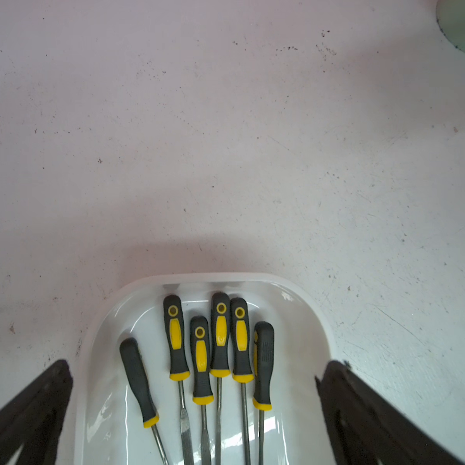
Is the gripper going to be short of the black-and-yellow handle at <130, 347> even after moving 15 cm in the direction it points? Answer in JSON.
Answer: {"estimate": false}
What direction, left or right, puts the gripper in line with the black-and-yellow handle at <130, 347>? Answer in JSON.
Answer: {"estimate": "left"}
